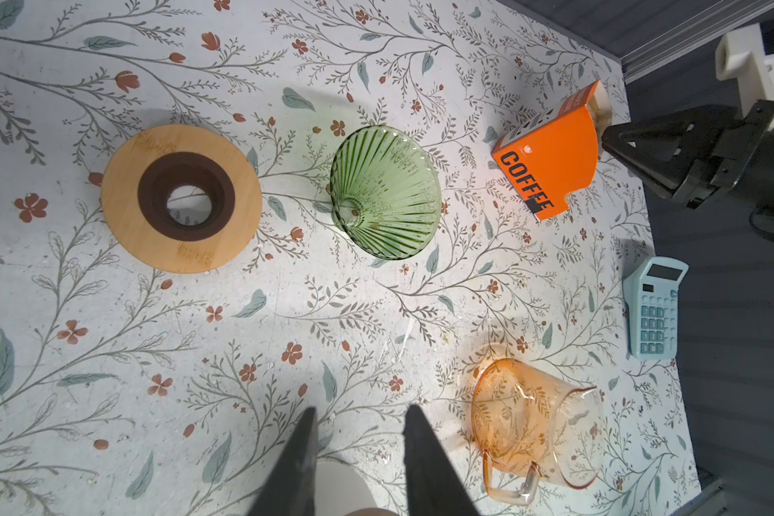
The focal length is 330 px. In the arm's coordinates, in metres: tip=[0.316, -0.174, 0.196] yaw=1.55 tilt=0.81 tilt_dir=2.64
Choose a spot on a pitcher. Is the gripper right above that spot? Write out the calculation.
Pitcher: at (538, 421)
Going straight down, the gripper lands at: (252, 362)
Error right in the image ≈ 0.248 m
Error up in the image ≈ -0.055 m
Image right, in the arm's axes = (cos(yaw), sin(yaw)) = (cos(1.55), sin(1.55)) = (0.021, 1.000)
Image up, in the arm's axes = (-sin(yaw), cos(yaw)) = (-1.000, 0.021)
Move = error right · image right + error up · image up = 0.248 · (0.021, 1.000) + (-0.055) · (-1.000, 0.021) = (0.060, 0.247) m
Target = tip + move = (0.316, -0.174) + (0.060, 0.247) = (0.376, 0.073) m
Distance to move = √(0.060² + 0.247²) = 0.254 m
Lined up (within 0.02 m)? 0.254 ≥ 0.02, so no
